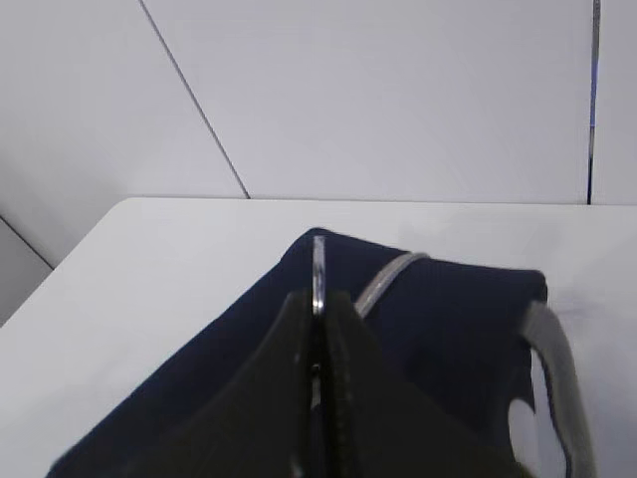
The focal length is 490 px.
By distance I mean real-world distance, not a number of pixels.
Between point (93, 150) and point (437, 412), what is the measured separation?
76.9 cm

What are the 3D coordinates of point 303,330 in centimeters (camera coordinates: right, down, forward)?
(-0.3, 2.1, 9.6)

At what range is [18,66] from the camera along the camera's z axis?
25.70 inches

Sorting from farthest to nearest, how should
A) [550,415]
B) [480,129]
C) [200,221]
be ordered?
[200,221], [480,129], [550,415]

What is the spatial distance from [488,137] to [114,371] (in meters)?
0.443

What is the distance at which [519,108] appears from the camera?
0.427 meters

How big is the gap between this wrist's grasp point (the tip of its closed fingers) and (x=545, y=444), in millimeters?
286

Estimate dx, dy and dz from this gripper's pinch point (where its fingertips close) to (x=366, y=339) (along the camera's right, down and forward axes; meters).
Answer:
(0.010, -0.003, -0.029)

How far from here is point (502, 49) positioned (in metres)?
0.396

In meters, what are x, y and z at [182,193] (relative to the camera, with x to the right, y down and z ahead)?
(-0.206, -0.041, 0.728)

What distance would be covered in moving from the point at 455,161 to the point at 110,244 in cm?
49.1

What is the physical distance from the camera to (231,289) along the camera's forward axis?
0.548 metres

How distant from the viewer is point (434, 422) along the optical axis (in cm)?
6.8

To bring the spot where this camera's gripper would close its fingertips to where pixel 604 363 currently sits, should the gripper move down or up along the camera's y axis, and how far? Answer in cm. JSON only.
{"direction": "down", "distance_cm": 7.8}

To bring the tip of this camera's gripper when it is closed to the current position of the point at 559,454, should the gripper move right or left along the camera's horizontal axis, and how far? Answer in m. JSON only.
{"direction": "right", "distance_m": 0.158}

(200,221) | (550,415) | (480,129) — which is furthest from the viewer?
(200,221)

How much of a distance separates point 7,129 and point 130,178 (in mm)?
228

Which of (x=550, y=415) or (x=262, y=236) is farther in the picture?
(x=262, y=236)

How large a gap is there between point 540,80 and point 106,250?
1.925 ft

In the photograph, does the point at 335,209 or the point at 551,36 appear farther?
the point at 335,209

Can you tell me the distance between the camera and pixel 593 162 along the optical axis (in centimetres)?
43.6

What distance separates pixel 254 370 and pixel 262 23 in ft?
1.435

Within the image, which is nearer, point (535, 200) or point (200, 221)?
point (535, 200)

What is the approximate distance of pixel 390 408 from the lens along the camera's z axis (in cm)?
7.1

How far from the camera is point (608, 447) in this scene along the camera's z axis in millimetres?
318

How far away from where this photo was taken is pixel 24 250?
3.757ft

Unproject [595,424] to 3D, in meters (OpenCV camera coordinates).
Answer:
(0.184, 0.137, 0.330)
